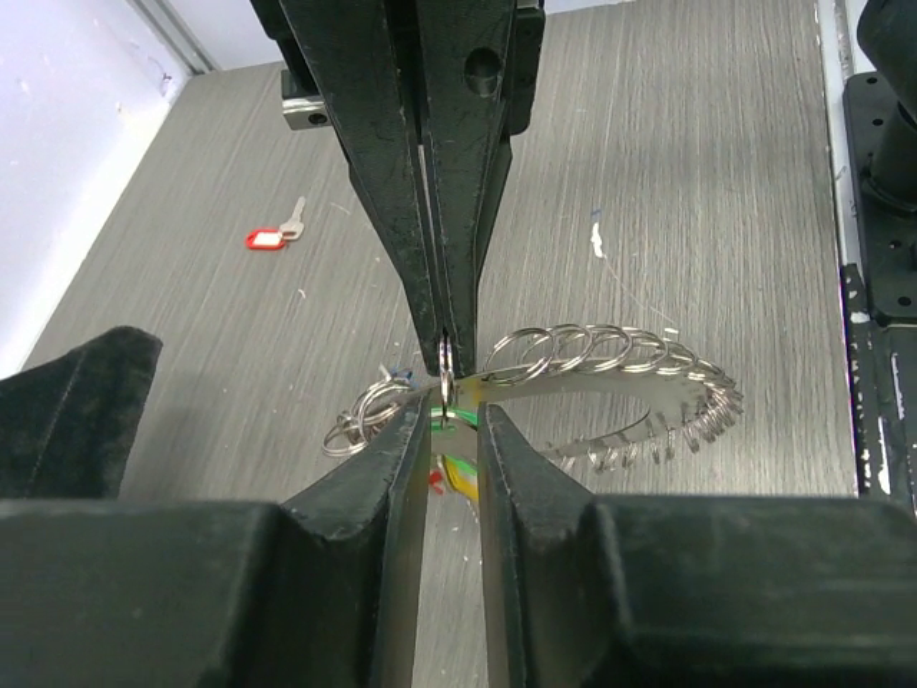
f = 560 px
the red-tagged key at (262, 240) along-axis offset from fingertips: 13 inches
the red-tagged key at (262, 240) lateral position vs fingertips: left by 7 inches
